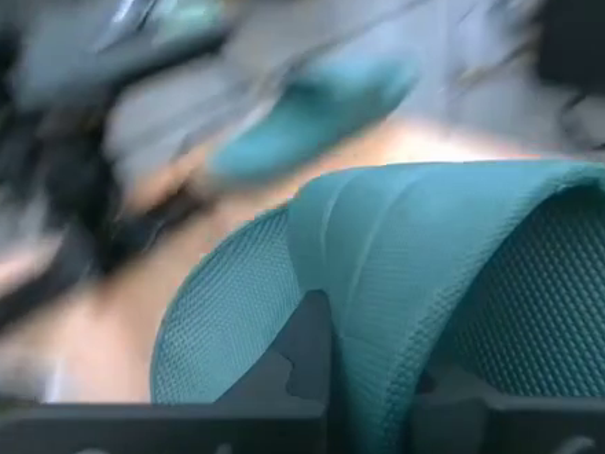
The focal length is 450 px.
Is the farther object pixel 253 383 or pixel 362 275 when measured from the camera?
pixel 362 275

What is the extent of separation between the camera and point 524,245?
0.095 metres

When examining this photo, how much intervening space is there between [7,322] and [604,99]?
95.66 inches

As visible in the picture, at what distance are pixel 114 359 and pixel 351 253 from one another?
0.488 metres

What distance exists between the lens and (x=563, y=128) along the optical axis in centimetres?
200.2

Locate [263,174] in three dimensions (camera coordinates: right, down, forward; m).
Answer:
(-0.038, -0.051, 0.430)

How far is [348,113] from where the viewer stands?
0.454m

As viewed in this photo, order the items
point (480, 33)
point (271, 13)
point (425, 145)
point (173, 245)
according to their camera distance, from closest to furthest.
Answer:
point (425, 145) < point (173, 245) < point (480, 33) < point (271, 13)

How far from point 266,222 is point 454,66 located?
280.6cm

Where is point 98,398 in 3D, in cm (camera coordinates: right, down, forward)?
(-21.8, 18.3, 47.1)

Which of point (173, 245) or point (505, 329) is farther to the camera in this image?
point (173, 245)

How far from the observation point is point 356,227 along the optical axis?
0.328 ft

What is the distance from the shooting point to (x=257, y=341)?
0.419 ft

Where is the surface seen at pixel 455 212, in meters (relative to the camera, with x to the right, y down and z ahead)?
(0.028, -0.003, 0.082)

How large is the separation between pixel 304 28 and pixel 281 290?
12.429 feet

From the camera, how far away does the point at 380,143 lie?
468 mm

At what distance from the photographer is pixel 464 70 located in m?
2.575

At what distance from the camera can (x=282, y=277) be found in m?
0.133

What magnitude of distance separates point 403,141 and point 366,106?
0.171ft

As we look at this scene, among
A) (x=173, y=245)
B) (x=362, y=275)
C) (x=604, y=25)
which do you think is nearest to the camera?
(x=362, y=275)

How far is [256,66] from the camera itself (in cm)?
319.5

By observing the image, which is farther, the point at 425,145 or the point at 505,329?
the point at 425,145

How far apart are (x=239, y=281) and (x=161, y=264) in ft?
1.658
